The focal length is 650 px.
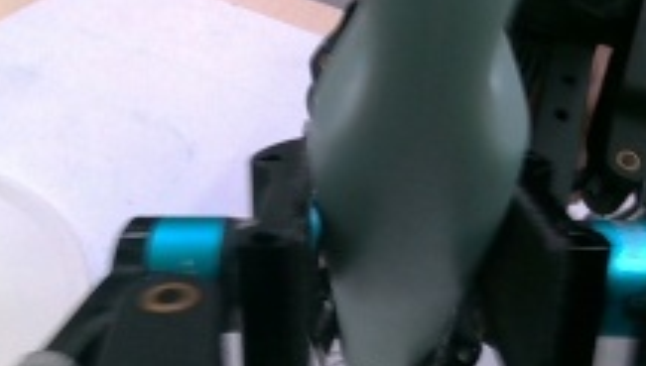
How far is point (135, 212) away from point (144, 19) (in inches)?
8.83

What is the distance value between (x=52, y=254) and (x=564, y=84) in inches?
10.49

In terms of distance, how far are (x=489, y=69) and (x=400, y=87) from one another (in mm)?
10

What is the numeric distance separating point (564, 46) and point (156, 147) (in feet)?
1.007

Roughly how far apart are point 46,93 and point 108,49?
0.073 m

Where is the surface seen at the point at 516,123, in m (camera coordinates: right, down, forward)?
(0.024, -0.008, 0.080)

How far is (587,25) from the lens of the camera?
16.3 centimetres

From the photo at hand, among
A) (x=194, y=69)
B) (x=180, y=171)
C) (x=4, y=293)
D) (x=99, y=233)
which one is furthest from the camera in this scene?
(x=194, y=69)

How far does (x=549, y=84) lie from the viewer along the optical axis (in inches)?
6.20

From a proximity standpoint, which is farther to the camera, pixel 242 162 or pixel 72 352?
pixel 242 162

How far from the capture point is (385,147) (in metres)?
0.079

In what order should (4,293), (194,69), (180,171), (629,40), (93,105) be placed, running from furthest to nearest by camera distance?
(194,69)
(93,105)
(180,171)
(4,293)
(629,40)

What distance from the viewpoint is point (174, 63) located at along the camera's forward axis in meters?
0.494

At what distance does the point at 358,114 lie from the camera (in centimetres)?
7.8

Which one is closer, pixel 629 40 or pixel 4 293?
pixel 629 40

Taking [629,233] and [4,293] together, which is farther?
[4,293]

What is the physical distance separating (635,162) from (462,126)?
0.301 feet

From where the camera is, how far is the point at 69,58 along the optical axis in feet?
1.549

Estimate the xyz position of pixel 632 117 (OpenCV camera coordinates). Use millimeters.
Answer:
(73, -16, 150)

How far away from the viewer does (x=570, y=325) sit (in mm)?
76

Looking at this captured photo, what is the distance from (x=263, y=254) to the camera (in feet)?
0.258

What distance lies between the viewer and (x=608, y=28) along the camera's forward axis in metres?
0.163

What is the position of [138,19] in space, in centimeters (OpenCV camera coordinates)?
(-15.3, -13.6, 53.1)
